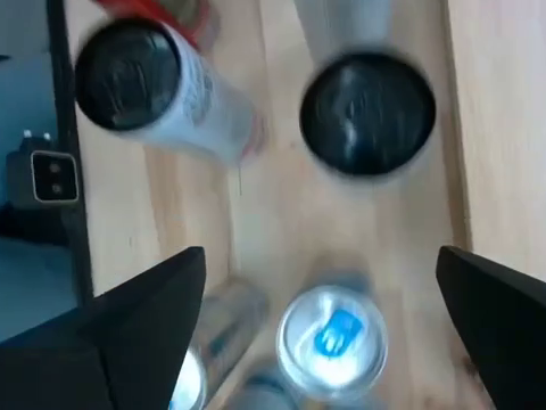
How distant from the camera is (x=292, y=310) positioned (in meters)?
0.174

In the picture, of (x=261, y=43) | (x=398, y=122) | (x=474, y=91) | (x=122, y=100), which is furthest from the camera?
(x=261, y=43)

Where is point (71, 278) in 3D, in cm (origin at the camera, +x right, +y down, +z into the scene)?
(-19.4, 7.1, 36.7)

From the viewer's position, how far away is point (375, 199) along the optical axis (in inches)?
11.54

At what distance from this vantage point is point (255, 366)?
0.306 meters

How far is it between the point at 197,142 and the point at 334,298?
111 mm

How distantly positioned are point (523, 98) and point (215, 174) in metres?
0.236

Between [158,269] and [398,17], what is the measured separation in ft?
0.946

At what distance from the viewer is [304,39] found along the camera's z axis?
0.306m

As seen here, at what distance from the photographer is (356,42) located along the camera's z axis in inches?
8.71

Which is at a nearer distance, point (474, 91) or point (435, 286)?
point (474, 91)

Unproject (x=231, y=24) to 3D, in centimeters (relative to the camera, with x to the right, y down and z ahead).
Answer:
(-3.5, -15.6, 31.9)

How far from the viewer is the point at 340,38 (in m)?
0.212

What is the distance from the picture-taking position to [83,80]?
174mm

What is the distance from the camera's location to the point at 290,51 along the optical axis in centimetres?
30.8

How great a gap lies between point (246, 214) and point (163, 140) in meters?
0.142

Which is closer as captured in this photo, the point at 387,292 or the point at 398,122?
the point at 398,122
